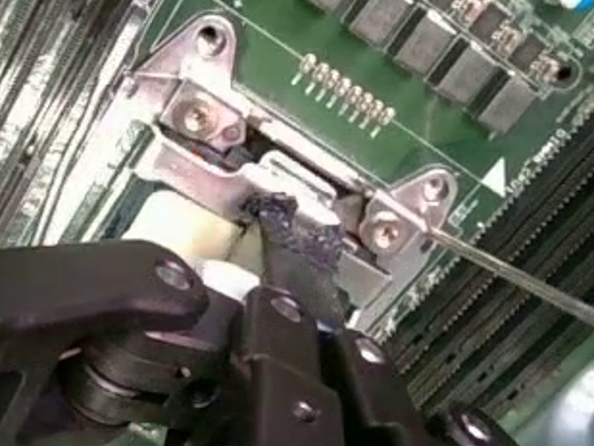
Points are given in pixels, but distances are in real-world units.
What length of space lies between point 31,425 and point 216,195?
6.9 centimetres

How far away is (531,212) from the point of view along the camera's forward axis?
0.168m

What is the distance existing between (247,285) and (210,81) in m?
0.041

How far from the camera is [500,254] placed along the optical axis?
0.172 metres

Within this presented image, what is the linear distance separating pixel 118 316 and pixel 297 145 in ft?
0.212

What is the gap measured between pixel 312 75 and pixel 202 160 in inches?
1.05

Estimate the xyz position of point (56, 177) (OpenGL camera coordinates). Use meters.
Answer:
(-0.049, 0.009, -0.154)

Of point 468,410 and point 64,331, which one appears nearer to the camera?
point 64,331

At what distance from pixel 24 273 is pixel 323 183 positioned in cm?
7.8

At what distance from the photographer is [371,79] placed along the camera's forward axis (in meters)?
0.154

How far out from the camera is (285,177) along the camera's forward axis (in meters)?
0.157

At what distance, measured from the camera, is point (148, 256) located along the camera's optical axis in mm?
114

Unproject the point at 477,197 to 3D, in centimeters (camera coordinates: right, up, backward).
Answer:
(3.8, 0.5, -16.8)

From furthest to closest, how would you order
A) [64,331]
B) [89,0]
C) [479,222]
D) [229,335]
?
[479,222] > [89,0] > [229,335] > [64,331]

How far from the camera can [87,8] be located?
141 mm

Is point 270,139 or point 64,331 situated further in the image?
point 270,139

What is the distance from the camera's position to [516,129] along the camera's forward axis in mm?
162

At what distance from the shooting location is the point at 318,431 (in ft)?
0.292

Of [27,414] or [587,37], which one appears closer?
[27,414]

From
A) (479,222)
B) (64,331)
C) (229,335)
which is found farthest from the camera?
(479,222)

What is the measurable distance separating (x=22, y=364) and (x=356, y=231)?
0.090 metres

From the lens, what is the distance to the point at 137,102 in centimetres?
15.0

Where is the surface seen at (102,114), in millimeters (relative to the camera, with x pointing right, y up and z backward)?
(-38, 21, -150)
